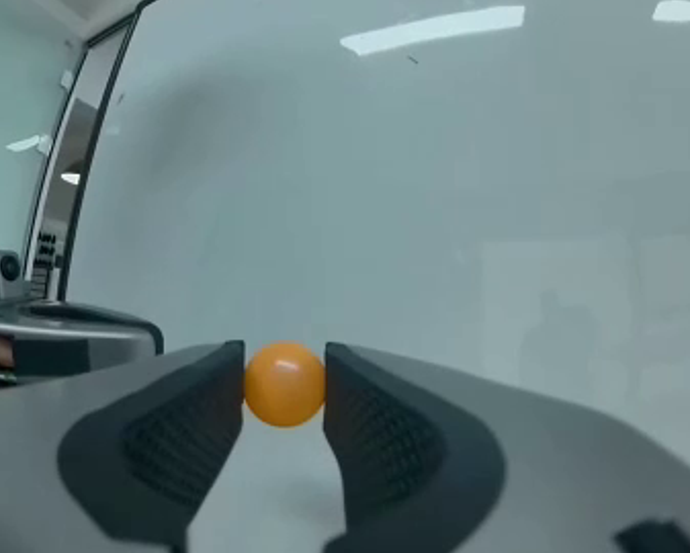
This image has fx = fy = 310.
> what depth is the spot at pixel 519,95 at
0.184 metres.
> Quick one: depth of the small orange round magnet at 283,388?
0.106 metres.
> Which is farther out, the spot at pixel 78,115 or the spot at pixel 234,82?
The spot at pixel 78,115.
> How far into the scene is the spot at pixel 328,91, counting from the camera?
0.222 metres.
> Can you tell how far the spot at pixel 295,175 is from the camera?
0.228 metres.
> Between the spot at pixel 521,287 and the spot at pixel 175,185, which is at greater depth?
The spot at pixel 175,185.
